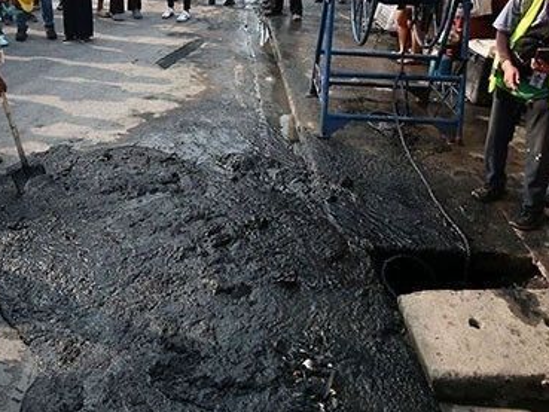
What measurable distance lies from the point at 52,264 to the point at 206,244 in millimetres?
918

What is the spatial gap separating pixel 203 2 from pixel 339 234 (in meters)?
7.82

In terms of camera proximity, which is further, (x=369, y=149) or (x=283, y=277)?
(x=369, y=149)

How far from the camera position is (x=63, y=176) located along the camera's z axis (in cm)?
478

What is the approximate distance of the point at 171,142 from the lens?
5511 mm

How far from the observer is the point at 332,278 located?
3819mm

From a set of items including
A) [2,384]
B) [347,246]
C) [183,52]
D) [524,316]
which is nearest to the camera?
[2,384]

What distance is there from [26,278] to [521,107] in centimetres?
340

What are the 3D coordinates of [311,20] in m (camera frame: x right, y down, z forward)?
(0.52, -2.72, 9.66)

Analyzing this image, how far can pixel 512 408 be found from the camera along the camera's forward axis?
3111mm

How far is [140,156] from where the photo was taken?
16.8 ft

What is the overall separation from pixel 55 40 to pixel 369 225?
564 cm

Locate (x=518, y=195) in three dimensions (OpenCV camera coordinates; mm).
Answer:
(1707, -81, 4919)

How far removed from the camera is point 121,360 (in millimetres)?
3101

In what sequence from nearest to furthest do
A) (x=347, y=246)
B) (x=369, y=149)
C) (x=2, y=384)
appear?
(x=2, y=384), (x=347, y=246), (x=369, y=149)

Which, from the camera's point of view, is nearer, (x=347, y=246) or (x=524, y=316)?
(x=524, y=316)

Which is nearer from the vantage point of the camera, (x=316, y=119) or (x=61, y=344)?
(x=61, y=344)

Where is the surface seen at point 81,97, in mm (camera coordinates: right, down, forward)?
(-1942, -1089, 6408)

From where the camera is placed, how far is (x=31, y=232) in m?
4.09

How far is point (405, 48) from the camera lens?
23.0ft

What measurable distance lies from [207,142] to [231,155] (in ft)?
1.20

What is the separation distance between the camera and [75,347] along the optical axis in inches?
126

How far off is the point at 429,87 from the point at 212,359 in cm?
400
